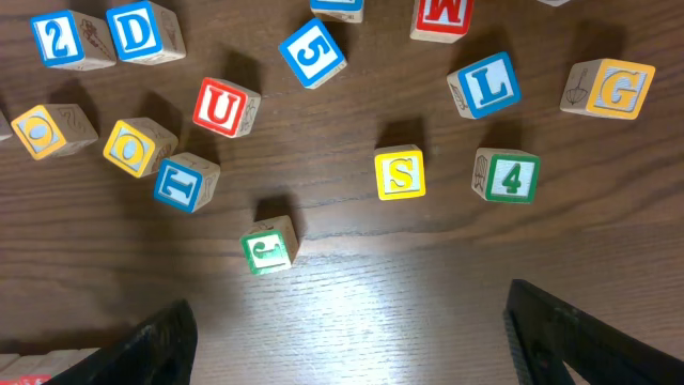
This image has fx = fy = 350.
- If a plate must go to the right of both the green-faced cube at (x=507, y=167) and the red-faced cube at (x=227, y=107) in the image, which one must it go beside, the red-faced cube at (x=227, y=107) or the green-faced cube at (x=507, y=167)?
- The green-faced cube.
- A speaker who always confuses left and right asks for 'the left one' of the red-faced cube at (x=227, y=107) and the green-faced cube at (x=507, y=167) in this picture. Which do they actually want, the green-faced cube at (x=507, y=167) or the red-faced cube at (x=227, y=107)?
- The green-faced cube.
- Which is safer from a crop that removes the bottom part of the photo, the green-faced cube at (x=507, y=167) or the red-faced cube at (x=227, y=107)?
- The red-faced cube.
